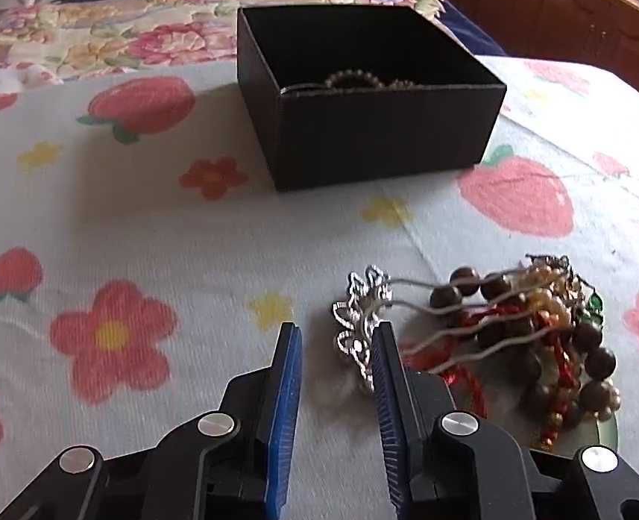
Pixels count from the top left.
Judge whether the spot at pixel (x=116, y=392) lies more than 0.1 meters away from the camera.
Yep.
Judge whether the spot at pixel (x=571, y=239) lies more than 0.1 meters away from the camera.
Yep.
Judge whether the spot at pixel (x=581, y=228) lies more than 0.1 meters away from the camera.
Yep.
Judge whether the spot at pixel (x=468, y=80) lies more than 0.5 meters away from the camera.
Nope.
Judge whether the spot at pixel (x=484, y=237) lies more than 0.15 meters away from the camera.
Yep.
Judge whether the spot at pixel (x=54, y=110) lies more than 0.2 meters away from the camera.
Yep.
